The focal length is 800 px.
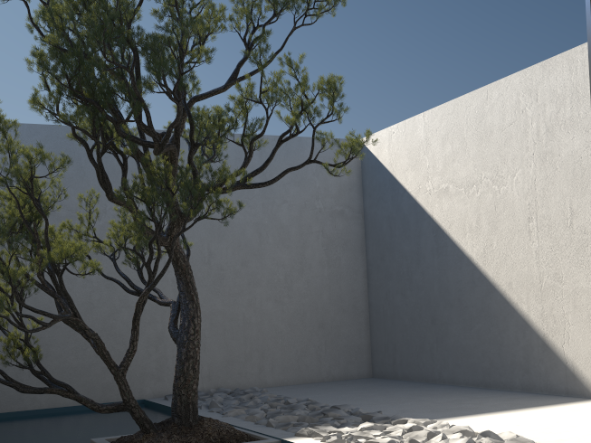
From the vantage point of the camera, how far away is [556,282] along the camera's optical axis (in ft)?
21.6

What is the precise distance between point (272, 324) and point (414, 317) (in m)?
1.53

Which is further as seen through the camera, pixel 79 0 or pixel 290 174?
pixel 290 174

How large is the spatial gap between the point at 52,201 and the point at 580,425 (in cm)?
373

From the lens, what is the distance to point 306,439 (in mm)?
4888

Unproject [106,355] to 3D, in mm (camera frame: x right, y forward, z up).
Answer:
(-1180, 4909, -834)

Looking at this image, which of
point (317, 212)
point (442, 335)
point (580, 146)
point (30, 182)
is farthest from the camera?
point (317, 212)

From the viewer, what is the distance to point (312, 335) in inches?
348

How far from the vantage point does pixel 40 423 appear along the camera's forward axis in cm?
676

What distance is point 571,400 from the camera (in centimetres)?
613

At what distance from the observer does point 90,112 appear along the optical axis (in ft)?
14.4

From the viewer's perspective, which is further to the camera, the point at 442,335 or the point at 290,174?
the point at 290,174

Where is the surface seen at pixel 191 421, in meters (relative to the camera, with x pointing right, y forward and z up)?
(-0.67, 5.07, -1.30)

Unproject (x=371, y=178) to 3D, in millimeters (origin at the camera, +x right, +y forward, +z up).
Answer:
(858, 9190, 477)

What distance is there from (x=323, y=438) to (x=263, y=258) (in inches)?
161

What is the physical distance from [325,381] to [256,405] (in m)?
2.23

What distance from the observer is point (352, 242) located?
9.22 meters

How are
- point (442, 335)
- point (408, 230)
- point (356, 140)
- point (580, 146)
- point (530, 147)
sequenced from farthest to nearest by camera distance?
point (408, 230)
point (442, 335)
point (530, 147)
point (580, 146)
point (356, 140)

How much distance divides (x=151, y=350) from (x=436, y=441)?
14.0 ft

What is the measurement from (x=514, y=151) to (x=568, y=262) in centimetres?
115

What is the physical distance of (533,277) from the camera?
6833 mm

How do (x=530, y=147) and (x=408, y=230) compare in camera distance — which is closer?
(x=530, y=147)

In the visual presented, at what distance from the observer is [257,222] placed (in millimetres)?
8732
